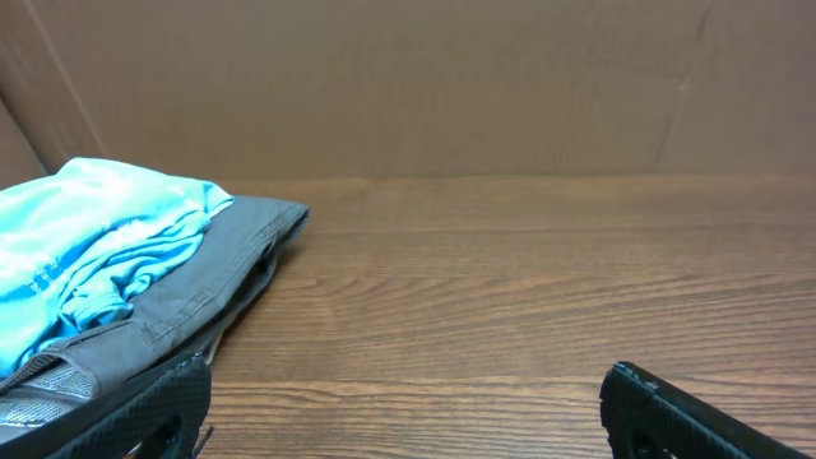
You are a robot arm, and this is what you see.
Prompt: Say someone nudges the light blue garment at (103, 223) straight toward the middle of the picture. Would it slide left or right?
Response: right

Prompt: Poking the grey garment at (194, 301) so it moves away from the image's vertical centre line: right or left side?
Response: right

